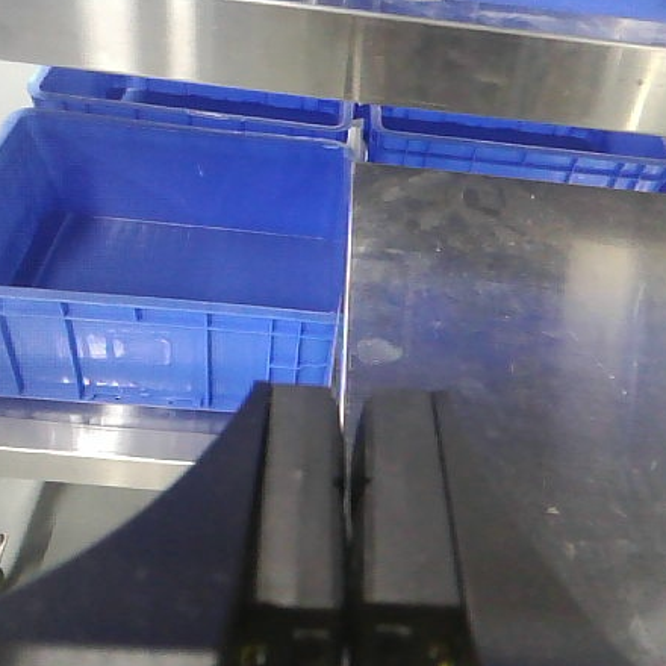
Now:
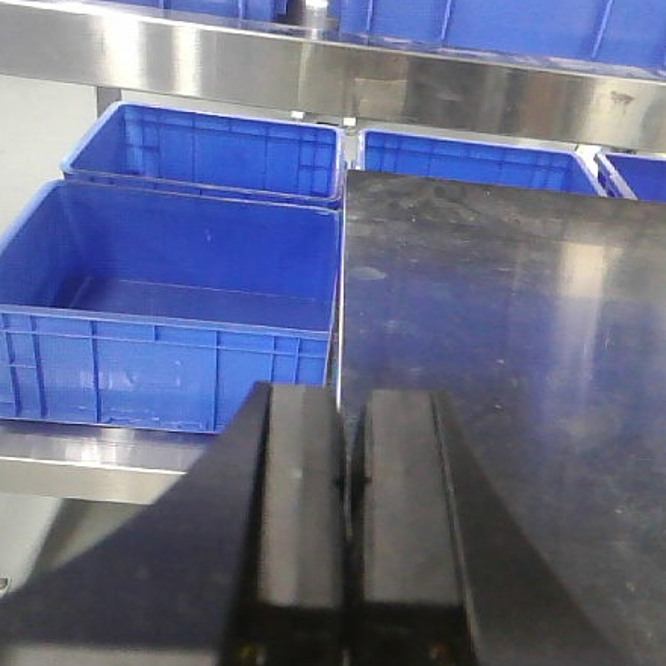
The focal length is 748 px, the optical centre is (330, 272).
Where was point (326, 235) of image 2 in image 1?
[334, 172]
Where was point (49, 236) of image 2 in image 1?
[18, 178]
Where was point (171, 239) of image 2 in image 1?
[159, 174]
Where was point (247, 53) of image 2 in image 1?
[223, 23]
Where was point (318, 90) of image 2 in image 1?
[317, 69]
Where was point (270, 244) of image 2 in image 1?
[270, 180]
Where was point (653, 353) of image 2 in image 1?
out of view
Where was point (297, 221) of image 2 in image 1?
[301, 156]
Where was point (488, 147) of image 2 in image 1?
hidden
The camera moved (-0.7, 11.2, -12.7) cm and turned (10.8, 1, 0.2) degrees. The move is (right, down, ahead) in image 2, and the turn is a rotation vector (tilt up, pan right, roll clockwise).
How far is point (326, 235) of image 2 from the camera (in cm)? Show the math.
Same point in image 1: (334, 172)
Lens distortion: small
With the camera's turn undone = (334, 172) rotated by (-10.8, -1, -0.2) degrees = (321, 314)
Parallax in y = 314 - 235 = 79 px
Pixels from centre = 314 - 272 = 42 px
Depth = (focal length × move down - pixels from centre × move ahead) / parallax = (748 × 11.2 - 42 × (-12.7)) / 79 = (8377.6 - (-533.4)) / 79 = 8911 / 79 = 112.8 cm
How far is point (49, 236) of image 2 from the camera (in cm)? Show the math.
Same point in image 1: (18, 178)
Lens distortion: small
With the camera's turn undone = (18, 178) rotated by (-10.8, -1, -0.2) degrees = (4, 320)
Parallax in y = 320 - 236 = 84 px
Pixels from centre = 320 - 272 = 48 px
Depth = (focal length × move down - pixels from centre × move ahead) / parallax = (748 × 11.2 - 48 × (-12.7)) / 84 = (8377.6 - (-609.6)) / 84 = 8987.2 / 84 = 107.0 cm
